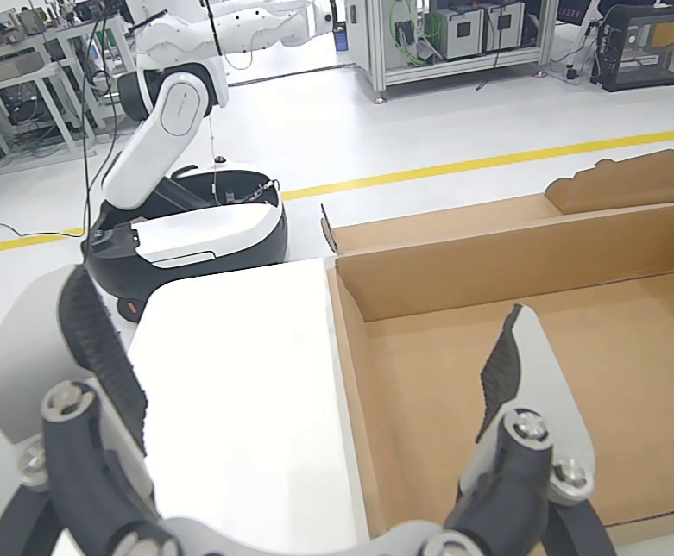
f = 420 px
viewer distance to the surface at column 34, row 223 (metres):
2.2
the surface at column 418, row 66 distance from lens (metres):
2.9
the surface at column 63, row 169 depth estimate (metres):
2.7
the surface at column 250, row 425 depth (from camera) (metres):
0.3
far object the surface at column 321, row 295 vs the surface at column 185, row 277:
surface at column 185, row 277
the surface at column 321, row 295 / the surface at column 41, row 484 distance (metres):
0.4
